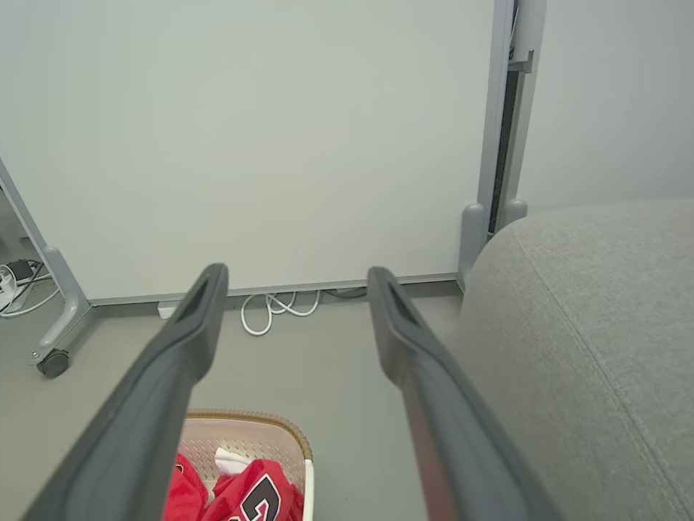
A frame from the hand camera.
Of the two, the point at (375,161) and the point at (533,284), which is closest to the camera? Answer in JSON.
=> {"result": "point at (533,284)"}
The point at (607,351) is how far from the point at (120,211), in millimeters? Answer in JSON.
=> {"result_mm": 825}
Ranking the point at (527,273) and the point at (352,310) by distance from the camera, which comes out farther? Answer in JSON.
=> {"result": "point at (352,310)"}
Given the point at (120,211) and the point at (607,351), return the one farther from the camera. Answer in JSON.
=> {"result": "point at (120,211)"}
